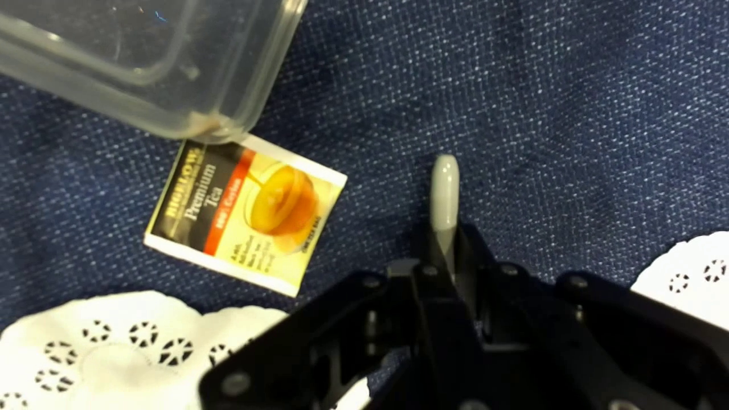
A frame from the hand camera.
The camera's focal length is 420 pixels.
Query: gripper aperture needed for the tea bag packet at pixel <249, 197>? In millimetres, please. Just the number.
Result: 61
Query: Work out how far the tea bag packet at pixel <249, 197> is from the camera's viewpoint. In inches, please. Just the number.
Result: 6
